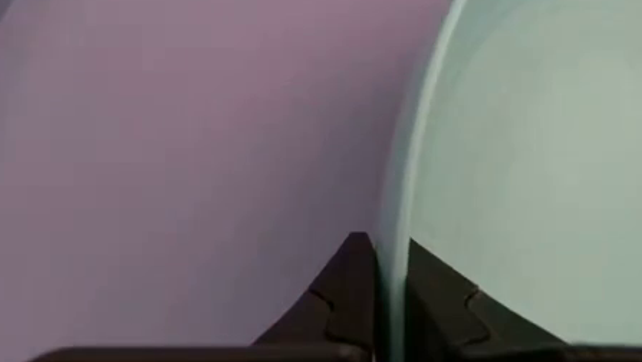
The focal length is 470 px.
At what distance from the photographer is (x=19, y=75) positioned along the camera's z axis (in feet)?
0.491

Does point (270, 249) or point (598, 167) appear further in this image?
point (270, 249)

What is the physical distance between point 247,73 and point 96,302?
92 millimetres

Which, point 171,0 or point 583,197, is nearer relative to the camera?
point 583,197

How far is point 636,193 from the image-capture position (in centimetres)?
14.4

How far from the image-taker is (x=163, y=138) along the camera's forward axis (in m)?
0.157

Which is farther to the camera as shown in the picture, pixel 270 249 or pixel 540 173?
pixel 270 249

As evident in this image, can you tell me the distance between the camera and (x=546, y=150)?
0.132 meters

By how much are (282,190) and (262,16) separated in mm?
66

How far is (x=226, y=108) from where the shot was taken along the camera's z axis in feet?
0.543

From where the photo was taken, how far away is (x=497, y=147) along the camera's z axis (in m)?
0.126

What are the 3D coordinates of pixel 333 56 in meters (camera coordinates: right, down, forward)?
(0.005, -0.048, 0.178)

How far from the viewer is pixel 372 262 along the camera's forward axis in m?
0.087

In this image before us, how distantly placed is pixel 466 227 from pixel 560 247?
3.5cm

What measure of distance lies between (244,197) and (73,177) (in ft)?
0.180

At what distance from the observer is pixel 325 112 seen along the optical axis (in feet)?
0.573

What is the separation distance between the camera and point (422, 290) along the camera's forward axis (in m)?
0.074

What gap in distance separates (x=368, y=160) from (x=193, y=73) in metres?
0.071

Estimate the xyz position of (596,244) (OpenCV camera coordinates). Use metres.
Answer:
(0.083, 0.019, 0.137)

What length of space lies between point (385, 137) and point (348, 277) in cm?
10.9

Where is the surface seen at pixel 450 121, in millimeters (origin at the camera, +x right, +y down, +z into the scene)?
(34, -16, 121)
